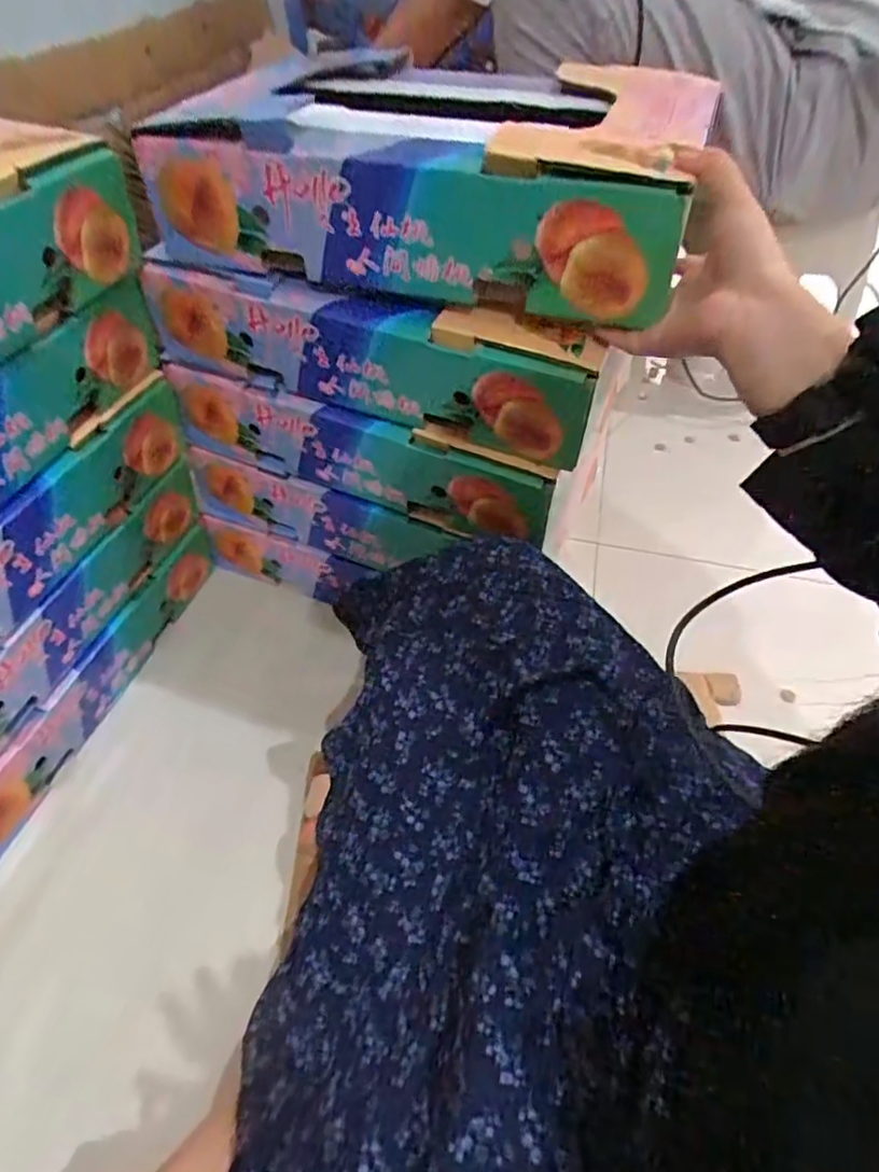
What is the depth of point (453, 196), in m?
0.460
